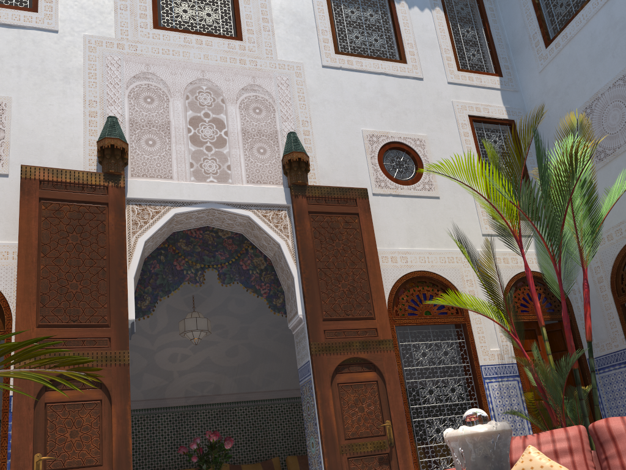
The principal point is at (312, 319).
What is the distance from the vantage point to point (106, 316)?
120 inches

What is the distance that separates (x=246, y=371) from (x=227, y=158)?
2569mm

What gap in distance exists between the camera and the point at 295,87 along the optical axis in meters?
4.04

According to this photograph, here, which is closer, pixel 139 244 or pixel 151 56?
pixel 139 244

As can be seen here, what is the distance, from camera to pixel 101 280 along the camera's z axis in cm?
310

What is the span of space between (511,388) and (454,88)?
2.57 m

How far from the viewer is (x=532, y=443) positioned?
8.55ft

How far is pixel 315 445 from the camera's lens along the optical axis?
334cm

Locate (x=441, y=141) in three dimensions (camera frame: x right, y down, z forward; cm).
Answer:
(103, -143, 432)

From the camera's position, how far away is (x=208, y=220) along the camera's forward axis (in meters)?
3.69

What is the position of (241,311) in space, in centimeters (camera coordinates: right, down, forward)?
(-78, -9, 582)

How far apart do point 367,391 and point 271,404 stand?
7.80ft

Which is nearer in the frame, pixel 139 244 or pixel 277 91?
pixel 139 244

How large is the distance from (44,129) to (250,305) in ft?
9.52

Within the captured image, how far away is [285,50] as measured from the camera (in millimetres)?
4125

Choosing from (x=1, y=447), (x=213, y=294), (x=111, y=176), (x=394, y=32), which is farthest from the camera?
(x=213, y=294)

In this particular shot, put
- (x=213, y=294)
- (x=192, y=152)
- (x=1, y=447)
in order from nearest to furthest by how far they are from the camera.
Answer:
(x=1, y=447), (x=192, y=152), (x=213, y=294)

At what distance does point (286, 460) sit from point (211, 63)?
3.62 meters

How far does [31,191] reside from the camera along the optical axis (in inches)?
122

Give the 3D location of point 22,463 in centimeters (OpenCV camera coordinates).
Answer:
(-145, 72, 267)

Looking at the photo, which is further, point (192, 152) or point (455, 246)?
point (455, 246)

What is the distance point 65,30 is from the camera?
11.8ft

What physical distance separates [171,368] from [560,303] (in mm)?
3639
